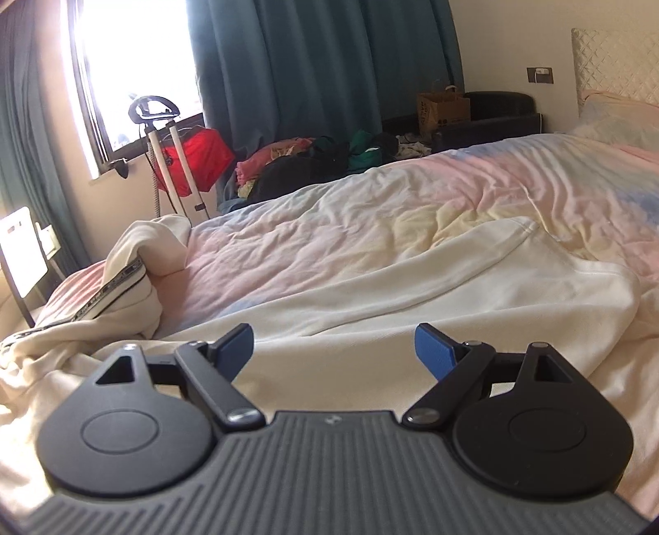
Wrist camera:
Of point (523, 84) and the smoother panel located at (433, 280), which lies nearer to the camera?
The smoother panel located at (433, 280).
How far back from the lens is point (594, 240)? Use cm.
34.6cm.
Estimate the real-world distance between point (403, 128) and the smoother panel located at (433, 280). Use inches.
62.4in.
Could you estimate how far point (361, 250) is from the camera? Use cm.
44.8cm.
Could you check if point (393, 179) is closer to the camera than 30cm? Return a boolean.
False
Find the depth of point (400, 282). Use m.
0.362m.
